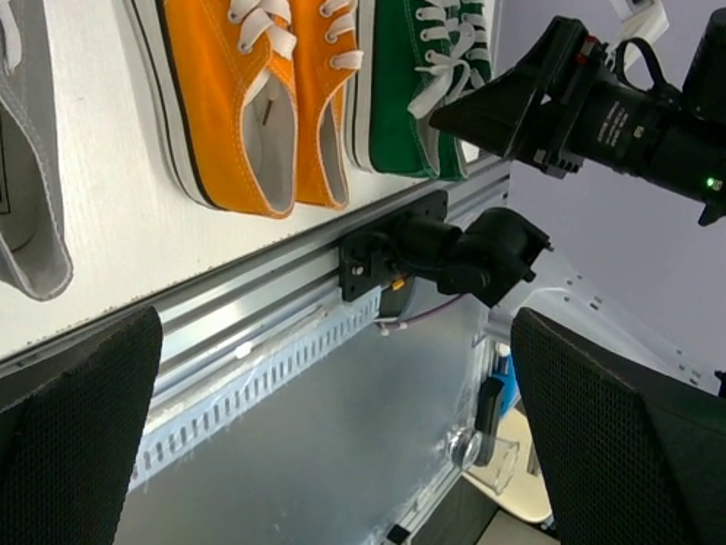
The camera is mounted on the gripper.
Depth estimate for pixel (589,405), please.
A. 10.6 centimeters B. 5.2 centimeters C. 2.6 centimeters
A.

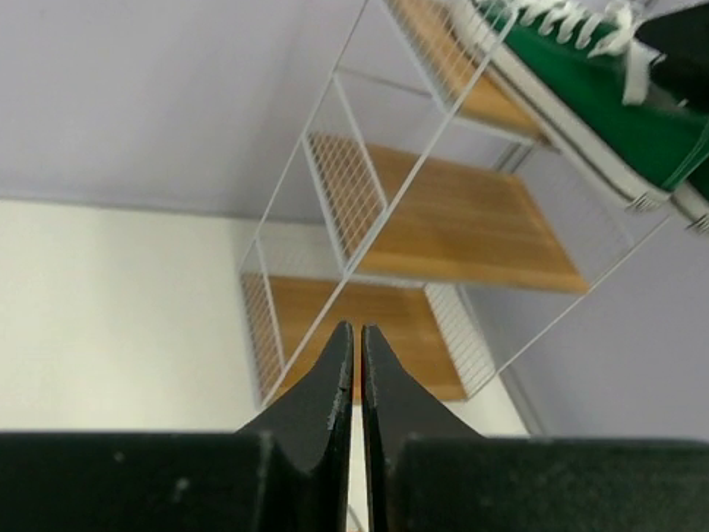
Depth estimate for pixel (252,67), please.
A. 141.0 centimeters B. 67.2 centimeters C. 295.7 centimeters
B.

